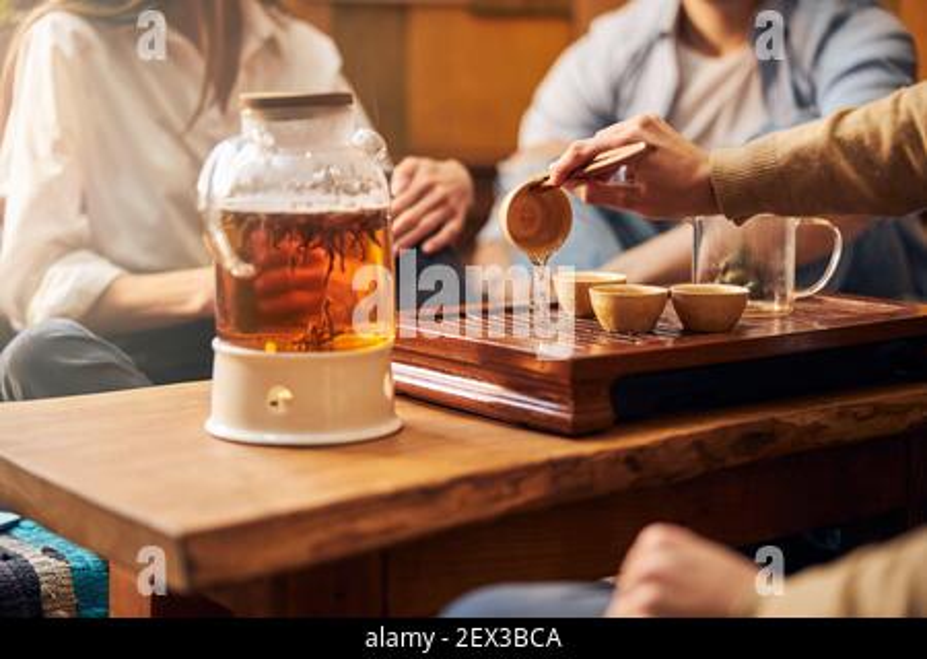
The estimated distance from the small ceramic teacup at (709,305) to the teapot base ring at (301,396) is 1 ft.
